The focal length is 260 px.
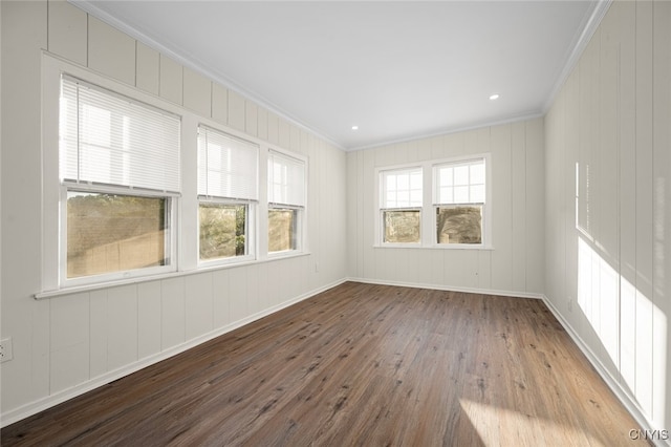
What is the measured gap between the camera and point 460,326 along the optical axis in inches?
119

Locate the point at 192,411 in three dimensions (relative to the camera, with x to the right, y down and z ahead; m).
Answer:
(-0.92, 1.21, 1.69)

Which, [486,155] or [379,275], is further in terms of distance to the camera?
[379,275]

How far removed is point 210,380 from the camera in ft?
6.66

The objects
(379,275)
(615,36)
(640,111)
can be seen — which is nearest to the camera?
(640,111)

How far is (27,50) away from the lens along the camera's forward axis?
166cm

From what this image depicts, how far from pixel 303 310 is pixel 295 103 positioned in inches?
113

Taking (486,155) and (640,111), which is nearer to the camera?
(640,111)

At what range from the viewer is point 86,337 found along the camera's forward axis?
6.21ft

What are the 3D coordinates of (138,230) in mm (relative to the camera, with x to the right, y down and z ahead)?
(-1748, 61, 2326)

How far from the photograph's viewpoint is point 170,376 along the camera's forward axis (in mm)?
2086

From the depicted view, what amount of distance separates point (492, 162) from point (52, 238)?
5.30 m

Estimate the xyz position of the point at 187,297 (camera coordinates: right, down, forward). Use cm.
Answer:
(-145, 72, 256)

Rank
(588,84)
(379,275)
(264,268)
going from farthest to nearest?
(379,275)
(264,268)
(588,84)

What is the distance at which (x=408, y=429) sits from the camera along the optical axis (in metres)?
1.52

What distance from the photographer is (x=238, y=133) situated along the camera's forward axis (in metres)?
3.12

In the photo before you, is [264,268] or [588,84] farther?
[264,268]

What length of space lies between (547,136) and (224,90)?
14.3 ft

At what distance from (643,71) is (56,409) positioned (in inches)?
164

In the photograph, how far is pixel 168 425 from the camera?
157cm

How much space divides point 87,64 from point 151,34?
1.97 feet

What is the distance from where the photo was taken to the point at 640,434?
1.46 meters

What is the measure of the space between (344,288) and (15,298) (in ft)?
13.3
